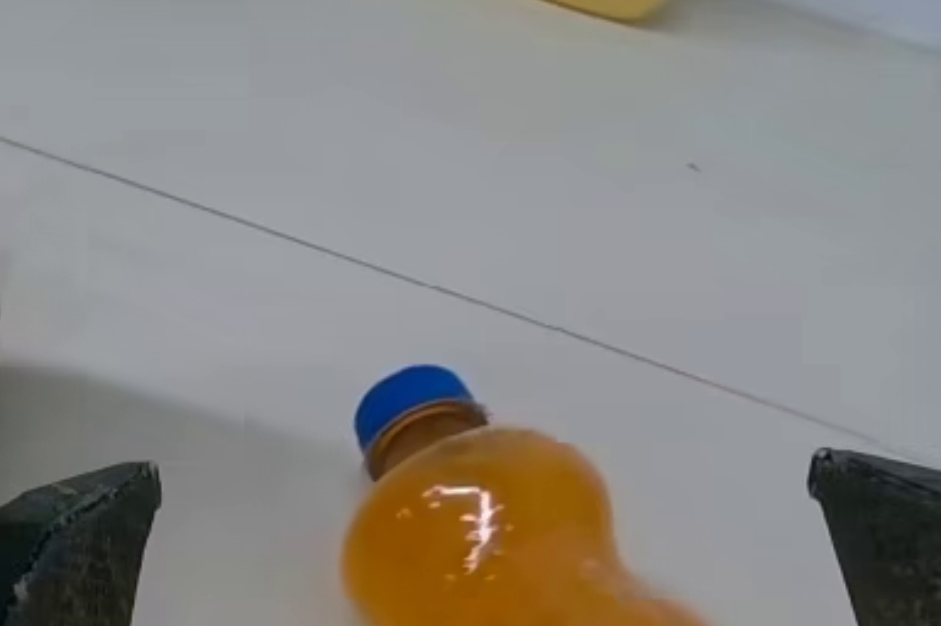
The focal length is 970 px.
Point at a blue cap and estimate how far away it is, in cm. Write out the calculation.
Pixel: (409, 390)
Opposite edges: (354, 422), (458, 378)
Span in the image = sqrt((458 - 354)**2 + (422 - 378)**2) = 113 px
Real span ~ 2.7 cm
Depth = focal length * real span / span in the image = 970 * 2.7 / 113 = 23.2 cm
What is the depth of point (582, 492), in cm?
19.6
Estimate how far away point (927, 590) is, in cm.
8.1
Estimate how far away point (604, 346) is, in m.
0.31
